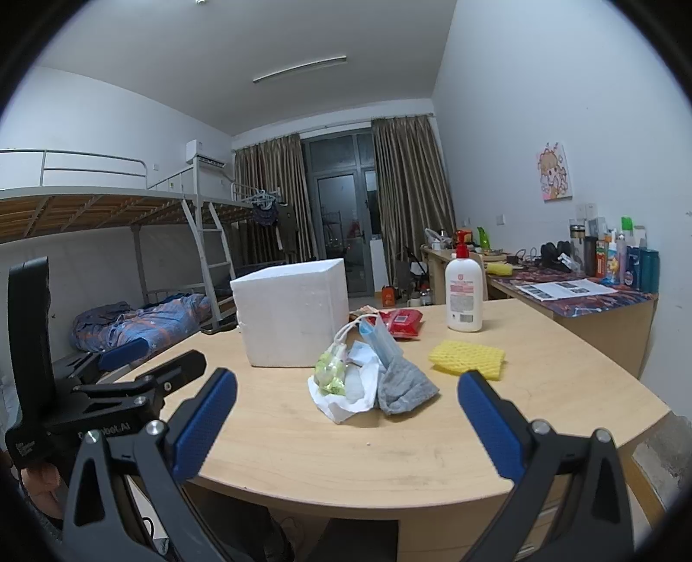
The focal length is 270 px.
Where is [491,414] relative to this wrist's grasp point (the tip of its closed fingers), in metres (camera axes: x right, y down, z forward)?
(0.050, 0.006, -0.052)

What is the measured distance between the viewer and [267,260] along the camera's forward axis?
13.398 feet

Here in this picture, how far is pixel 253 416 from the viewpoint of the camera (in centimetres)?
30.4

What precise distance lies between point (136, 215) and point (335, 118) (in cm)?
318.9

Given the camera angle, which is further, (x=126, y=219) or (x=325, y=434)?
(x=126, y=219)

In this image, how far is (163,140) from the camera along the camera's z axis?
229.9 cm

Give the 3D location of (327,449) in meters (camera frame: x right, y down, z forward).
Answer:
(-0.020, 0.160, 0.240)

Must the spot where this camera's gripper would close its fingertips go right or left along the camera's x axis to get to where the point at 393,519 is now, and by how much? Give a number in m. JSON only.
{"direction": "right", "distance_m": 0.038}

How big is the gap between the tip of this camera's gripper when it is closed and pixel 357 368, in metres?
0.289

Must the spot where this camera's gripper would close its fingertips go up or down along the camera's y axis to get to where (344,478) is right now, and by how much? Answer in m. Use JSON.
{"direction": "down", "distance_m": 0.130}

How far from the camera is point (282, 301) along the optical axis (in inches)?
16.14

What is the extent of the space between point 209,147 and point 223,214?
4.824ft

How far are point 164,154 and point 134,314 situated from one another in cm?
232.0

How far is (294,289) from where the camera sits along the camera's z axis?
40.3 centimetres

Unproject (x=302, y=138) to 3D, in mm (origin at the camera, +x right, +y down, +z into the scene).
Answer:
(-722, -2503, 3682)

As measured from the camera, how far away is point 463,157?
2.527 meters

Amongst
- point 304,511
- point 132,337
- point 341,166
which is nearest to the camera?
point 304,511

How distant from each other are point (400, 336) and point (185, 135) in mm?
3921

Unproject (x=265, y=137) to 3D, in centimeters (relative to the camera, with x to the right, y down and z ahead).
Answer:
(-135.6, -261.7, 371.2)

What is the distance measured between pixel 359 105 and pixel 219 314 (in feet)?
12.027

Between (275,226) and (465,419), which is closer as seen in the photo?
(465,419)

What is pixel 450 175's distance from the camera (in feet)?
10.822

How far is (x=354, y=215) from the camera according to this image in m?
3.954

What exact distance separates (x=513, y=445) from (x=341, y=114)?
14.605 feet

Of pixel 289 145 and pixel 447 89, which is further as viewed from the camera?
pixel 289 145

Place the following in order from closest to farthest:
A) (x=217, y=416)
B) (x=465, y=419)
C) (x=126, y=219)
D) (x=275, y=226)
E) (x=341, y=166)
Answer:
(x=217, y=416)
(x=465, y=419)
(x=126, y=219)
(x=275, y=226)
(x=341, y=166)

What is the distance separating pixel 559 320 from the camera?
0.483 meters
